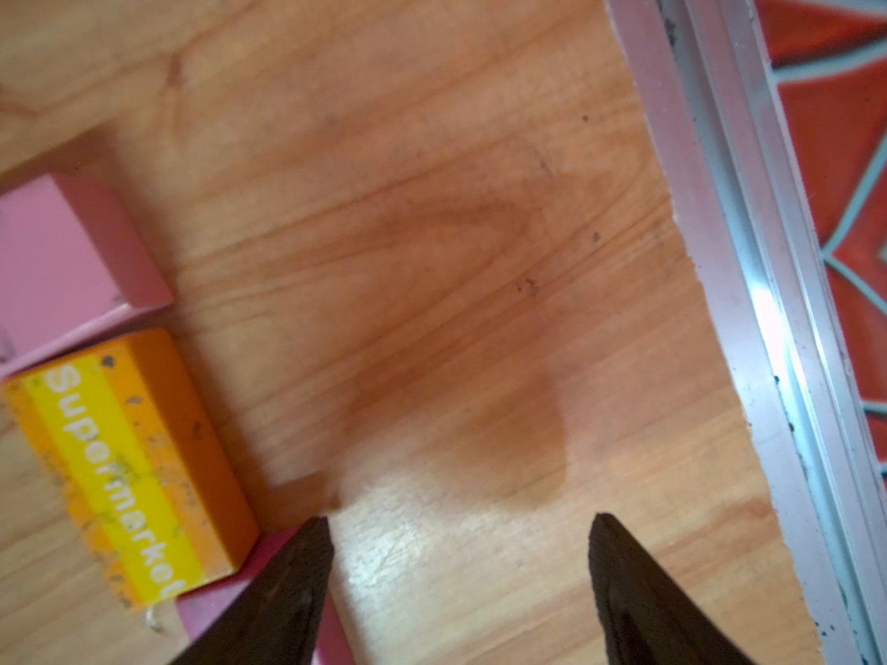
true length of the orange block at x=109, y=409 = 5.8 centimetres.
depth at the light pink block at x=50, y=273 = 7.9 centimetres.
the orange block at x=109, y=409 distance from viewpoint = 8.4 centimetres.
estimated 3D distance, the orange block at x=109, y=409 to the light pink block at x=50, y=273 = 3.0 centimetres.
